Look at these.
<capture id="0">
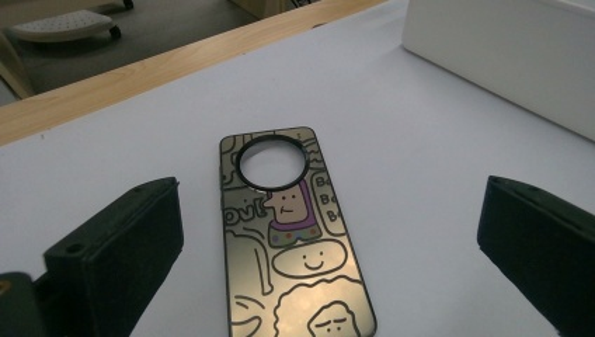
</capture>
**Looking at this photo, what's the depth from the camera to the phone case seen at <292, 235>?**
194 millimeters

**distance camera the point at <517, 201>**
69 millimeters

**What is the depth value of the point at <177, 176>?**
238 millimeters

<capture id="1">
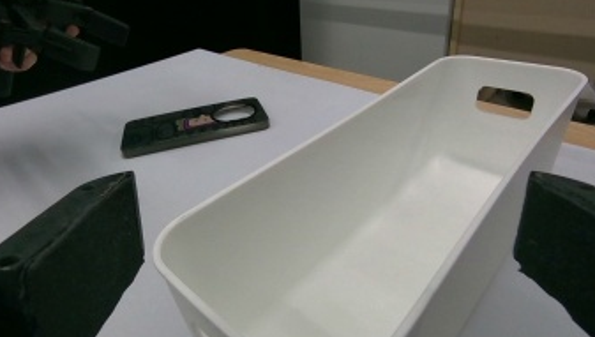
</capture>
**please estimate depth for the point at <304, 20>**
1842 millimeters

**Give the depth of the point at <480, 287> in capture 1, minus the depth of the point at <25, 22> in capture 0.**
-790 millimeters

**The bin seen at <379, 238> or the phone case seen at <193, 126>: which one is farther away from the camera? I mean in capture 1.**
The phone case

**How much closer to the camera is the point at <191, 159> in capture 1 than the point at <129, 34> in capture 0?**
1218 millimeters

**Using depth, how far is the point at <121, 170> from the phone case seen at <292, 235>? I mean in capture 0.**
150 millimeters

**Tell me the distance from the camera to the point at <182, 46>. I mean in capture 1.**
1312 millimeters

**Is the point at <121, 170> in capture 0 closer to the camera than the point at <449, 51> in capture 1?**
Yep

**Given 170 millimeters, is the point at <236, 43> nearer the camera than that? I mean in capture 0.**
Nope

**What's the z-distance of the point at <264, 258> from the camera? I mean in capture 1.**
208 millimeters

